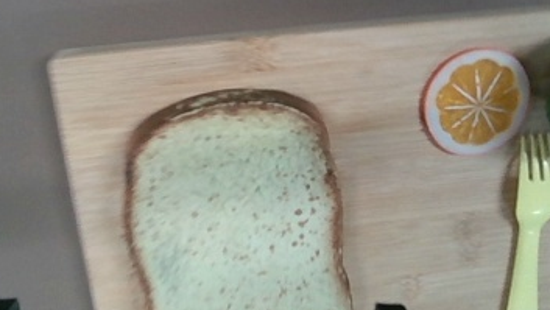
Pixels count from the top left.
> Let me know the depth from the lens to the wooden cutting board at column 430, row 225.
Around 33.8 cm.
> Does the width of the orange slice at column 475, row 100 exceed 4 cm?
Yes.
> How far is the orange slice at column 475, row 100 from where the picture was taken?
Around 30.9 cm.
